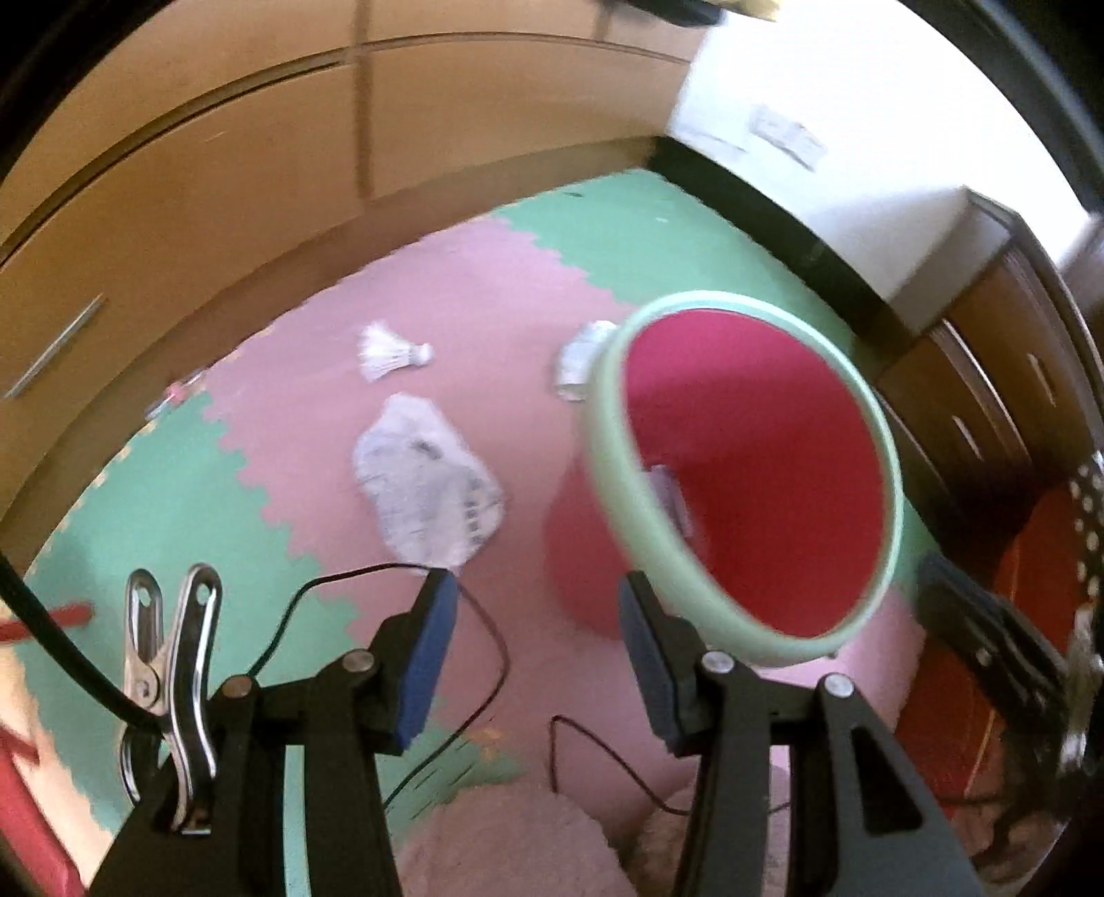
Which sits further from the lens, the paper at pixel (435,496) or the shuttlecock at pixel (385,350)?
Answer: The shuttlecock
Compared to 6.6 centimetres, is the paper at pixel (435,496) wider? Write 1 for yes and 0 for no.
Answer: 1
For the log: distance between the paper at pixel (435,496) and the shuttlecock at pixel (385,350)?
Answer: Approximately 18.7 centimetres
